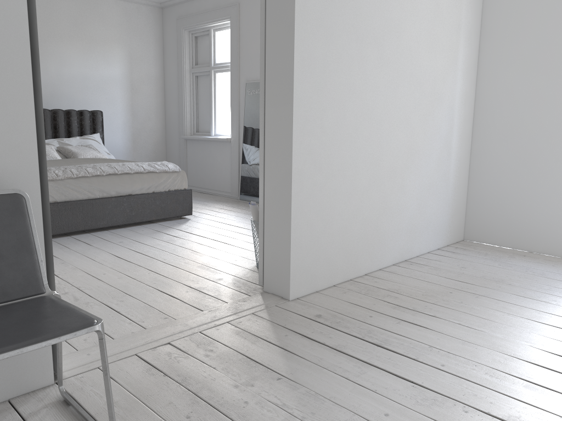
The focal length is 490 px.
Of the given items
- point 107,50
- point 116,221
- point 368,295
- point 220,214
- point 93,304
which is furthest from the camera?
point 107,50

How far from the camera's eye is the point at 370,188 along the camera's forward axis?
3.30m

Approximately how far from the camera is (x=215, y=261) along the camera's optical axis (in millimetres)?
3639

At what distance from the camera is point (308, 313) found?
2.67 m

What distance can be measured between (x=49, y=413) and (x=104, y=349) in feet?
1.83

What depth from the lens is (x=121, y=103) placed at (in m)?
7.19

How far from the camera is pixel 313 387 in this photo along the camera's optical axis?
1.92 m

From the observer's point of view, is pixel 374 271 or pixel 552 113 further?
pixel 552 113

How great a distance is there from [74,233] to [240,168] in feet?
8.13

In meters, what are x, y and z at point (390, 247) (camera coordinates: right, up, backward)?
(0.80, -0.28, -3.58)

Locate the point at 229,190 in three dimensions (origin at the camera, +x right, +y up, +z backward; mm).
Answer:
(-716, 256, -6790)

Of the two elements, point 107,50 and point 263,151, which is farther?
point 107,50

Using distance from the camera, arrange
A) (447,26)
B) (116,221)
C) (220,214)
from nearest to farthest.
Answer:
(447,26)
(116,221)
(220,214)

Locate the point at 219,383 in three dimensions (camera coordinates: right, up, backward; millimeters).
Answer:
(-245, -696, -1932)

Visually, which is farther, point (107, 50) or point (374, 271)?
point (107, 50)

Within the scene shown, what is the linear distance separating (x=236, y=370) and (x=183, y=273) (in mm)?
1400

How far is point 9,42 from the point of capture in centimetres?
166

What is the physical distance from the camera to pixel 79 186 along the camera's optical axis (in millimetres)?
4365

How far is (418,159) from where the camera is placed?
12.1 feet

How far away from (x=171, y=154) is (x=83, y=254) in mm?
4127

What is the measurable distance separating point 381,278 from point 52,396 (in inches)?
84.3

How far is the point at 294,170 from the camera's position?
274cm

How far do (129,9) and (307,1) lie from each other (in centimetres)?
535
